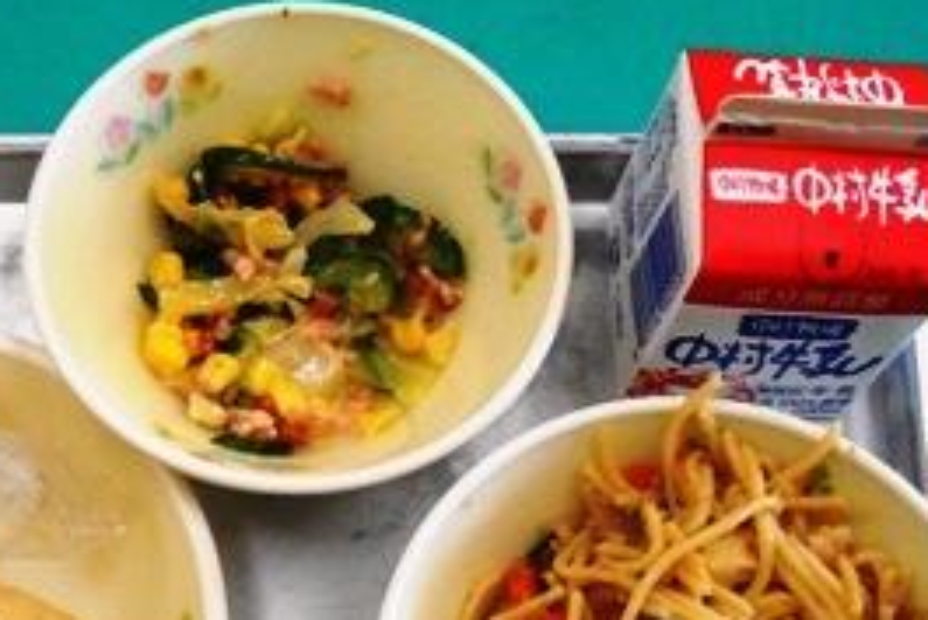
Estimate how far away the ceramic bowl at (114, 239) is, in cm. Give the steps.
Edges: (23, 246), (573, 246)
Real size ≈ 13.8 cm
Size in pixels = 573 − 23 = 550 px
Focal length ≈ 1860 px
Distance from the camera = focal length × real size / size in pixels = 1860 × 13.8 / 550 = 46.7 cm
